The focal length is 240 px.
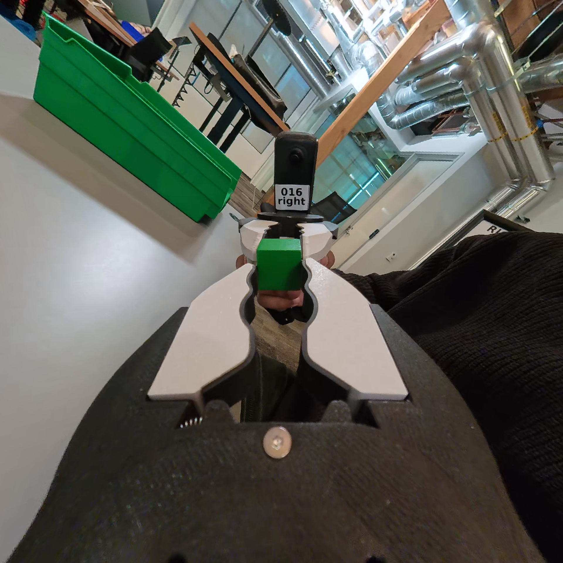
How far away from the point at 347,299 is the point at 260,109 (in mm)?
1780

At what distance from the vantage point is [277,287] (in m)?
0.140

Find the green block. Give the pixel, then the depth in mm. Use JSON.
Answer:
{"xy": [278, 265], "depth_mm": 134}

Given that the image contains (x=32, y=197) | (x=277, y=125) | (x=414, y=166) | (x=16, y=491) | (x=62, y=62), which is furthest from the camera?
(x=414, y=166)

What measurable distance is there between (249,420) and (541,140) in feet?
10.690

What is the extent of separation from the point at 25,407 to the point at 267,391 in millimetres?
265

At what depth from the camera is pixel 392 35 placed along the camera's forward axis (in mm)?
3011

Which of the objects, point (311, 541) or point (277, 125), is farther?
point (277, 125)

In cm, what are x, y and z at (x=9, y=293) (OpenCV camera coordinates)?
(-17.1, 0.7, 14.9)

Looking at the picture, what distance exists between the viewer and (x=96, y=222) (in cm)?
24.9

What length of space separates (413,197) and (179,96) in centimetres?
331.4

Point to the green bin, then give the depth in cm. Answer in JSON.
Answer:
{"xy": [131, 127], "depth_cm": 34.5}

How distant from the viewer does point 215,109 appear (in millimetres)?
2771

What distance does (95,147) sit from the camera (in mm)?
359

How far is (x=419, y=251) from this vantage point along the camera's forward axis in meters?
3.061

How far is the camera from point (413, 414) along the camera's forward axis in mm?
58

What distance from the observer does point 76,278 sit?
187mm

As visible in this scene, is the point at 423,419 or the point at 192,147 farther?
the point at 192,147

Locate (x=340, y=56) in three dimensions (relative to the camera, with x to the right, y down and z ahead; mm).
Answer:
(972, -3714, 3904)
